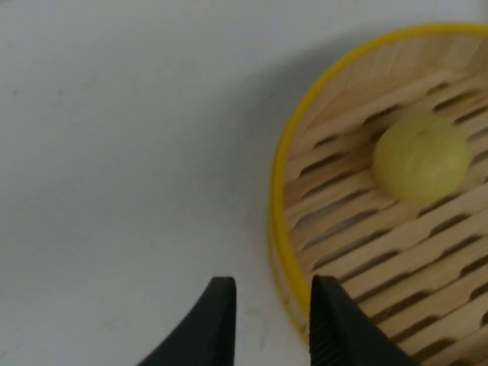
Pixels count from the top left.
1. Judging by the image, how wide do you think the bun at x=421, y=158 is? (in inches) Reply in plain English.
The physical width of the bun at x=421, y=158 comes out to 2.2 inches.
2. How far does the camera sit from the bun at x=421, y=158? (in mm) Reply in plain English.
From the lens, the bun at x=421, y=158 is about 276 millimetres away.
